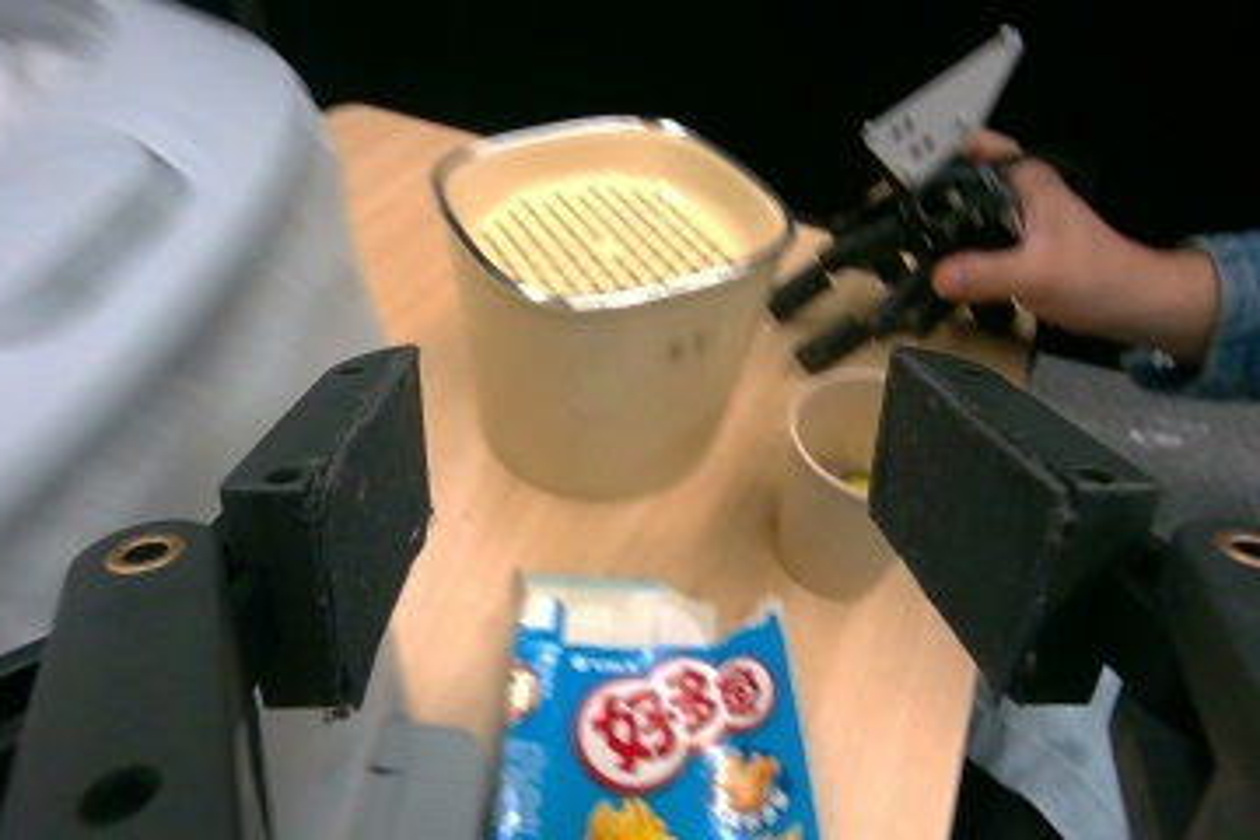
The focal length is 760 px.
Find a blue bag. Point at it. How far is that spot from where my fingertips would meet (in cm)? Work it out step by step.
Where the fingertips would meet: pixel (635, 387), depth ≈ 10.8 cm
Blue bag: pixel (656, 736), depth ≈ 27.8 cm
Ahead = object depth - fingertip depth = 27.8 - 10.8 = 17.0 cm
Right of the fingertips ≈ 1.5 cm
Down from the fingertips ≈ 12.0 cm
Distance = √(ahead² + right² + down²) = √(17.0² + 1.5² + 12.0²) = 20.9 cm
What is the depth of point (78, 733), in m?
0.050
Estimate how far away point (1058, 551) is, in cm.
7.0
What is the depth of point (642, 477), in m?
0.369
